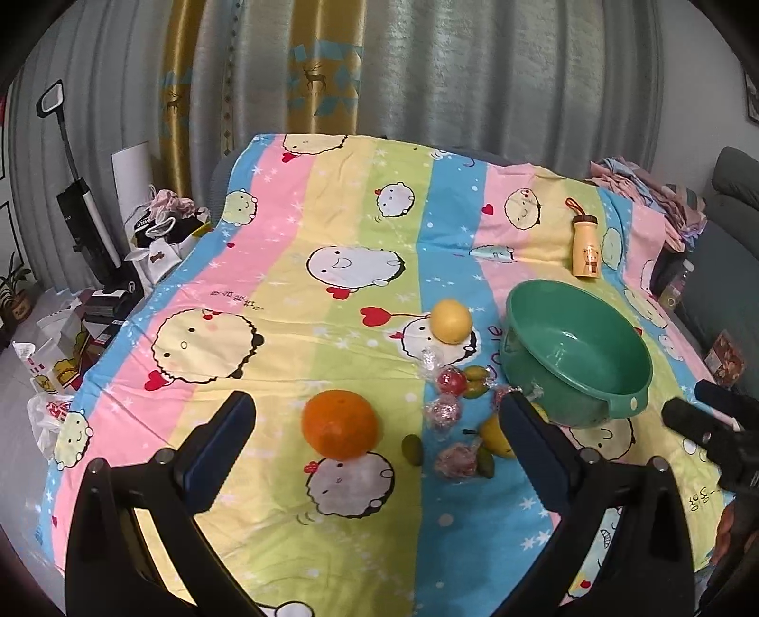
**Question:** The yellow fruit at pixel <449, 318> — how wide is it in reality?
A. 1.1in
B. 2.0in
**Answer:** B. 2.0in

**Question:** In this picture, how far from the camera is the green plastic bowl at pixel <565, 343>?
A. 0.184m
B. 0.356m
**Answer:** B. 0.356m

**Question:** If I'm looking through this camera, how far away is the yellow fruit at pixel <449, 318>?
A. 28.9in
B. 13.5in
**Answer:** B. 13.5in

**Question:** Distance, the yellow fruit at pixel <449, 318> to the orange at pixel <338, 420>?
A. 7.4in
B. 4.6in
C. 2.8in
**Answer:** A. 7.4in

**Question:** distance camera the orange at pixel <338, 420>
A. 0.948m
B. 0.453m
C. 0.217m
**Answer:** C. 0.217m

